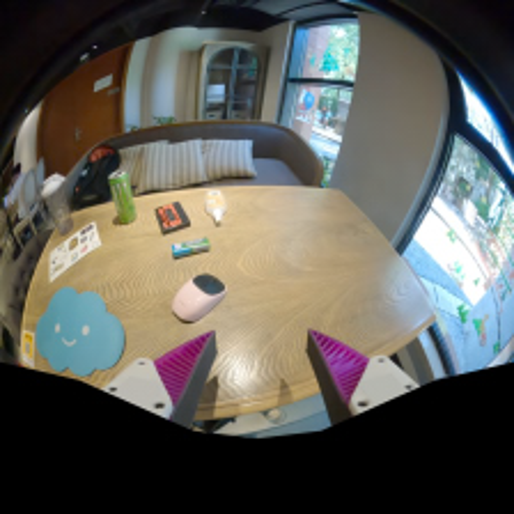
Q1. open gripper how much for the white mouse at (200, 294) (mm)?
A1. Probably around 62 mm.

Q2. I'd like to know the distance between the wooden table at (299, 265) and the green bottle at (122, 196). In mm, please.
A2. I'd say 481 mm.

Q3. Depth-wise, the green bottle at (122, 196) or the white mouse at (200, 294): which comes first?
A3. That would be the white mouse.

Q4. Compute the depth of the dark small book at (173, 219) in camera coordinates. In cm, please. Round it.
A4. Its depth is about 49 cm.

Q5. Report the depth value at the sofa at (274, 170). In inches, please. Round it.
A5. About 50 in.

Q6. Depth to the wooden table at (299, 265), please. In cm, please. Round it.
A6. 44 cm, roughly.

